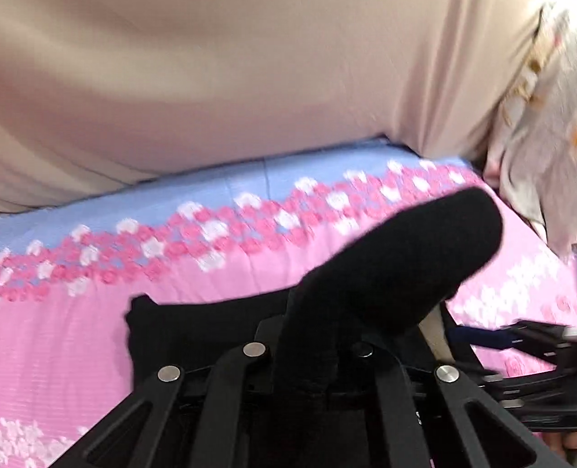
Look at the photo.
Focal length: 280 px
Q: What's the z-distance of the spot at (x=477, y=73) from the camera?
a) 0.177 m
b) 0.088 m
c) 0.357 m
A: c) 0.357 m
Q: How far away from the viewer does the spot at (x=169, y=276) sit?
a) 0.194 m
b) 0.309 m
A: b) 0.309 m
Q: How far does the camera sit from the spot at (x=536, y=231)?
a) 0.905 m
b) 0.428 m
A: b) 0.428 m
Q: Which is farther away in this picture, the spot at (x=345, y=21) or the spot at (x=396, y=396)?
a) the spot at (x=345, y=21)
b) the spot at (x=396, y=396)
A: a) the spot at (x=345, y=21)
Q: depth from camera for the spot at (x=422, y=42)
a) 0.150 m
b) 0.304 m
A: b) 0.304 m
